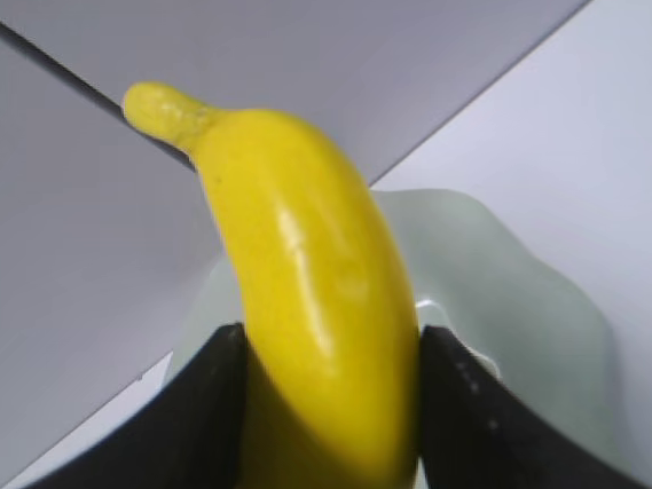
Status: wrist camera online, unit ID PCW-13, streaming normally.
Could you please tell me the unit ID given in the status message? PCW-13
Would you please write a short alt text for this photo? Yellow banana between dark gripper fingers
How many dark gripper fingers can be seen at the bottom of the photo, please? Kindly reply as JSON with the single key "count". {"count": 2}
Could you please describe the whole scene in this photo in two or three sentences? A bright yellow banana, smooth like a toy, is close to the camera between the dark fingers of a gripper. Behind it is a pale green dish-like object with a wavy edge. The surfaces around it are plain and light grey.
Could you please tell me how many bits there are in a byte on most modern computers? Eight bits
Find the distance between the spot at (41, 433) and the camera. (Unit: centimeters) About 36.8 cm.
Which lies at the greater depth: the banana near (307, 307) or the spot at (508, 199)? The spot at (508, 199).
